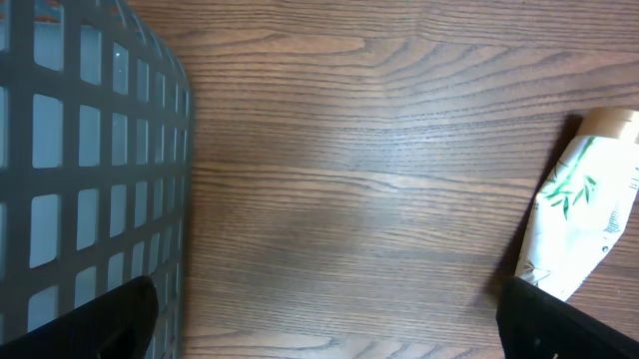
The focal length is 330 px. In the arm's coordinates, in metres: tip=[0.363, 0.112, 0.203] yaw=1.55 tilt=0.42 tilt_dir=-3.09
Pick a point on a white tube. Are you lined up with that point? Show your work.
White tube: pixel (584, 198)
Spot straight below the gripper: (326, 209)
Error right in the image ≈ 0.215 m
Error up in the image ≈ 0.016 m
Image right, in the arm's axes = (cos(yaw), sin(yaw)) = (cos(1.55), sin(1.55)) = (0.021, 1.000)
Image up, in the arm's axes = (-sin(yaw), cos(yaw)) = (-1.000, 0.021)
Move = error right · image right + error up · image up = 0.215 · (0.021, 1.000) + 0.016 · (-1.000, 0.021) = (-0.011, 0.215) m
New position = tip + move = (0.363, 0.112) + (-0.011, 0.215) = (0.352, 0.327) m
Distance to move = √((-0.011)² + 0.215²) = 0.215 m
Lined up (within 0.02 m)? 0.215 ≥ 0.02, so no
